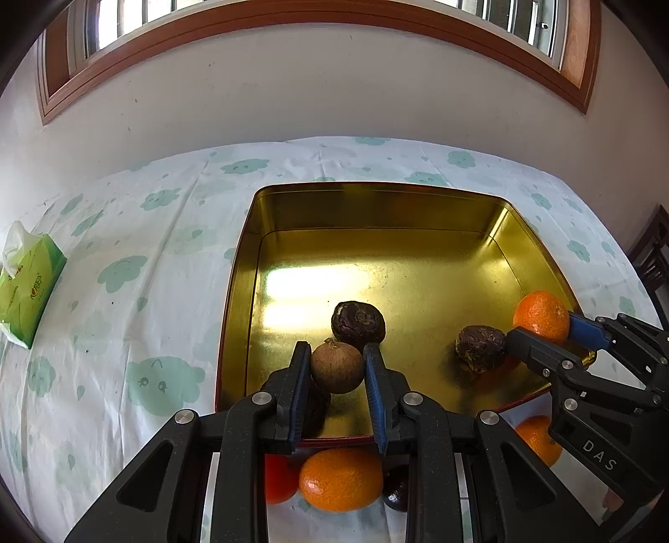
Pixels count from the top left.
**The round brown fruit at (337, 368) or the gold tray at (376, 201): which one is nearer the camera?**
round brown fruit

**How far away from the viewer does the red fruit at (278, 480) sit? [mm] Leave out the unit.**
91

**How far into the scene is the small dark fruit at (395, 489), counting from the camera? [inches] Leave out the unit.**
3.7

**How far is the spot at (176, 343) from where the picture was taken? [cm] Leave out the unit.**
15.4

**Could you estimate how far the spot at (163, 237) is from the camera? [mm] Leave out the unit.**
220

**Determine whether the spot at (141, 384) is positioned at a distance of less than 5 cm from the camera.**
No.

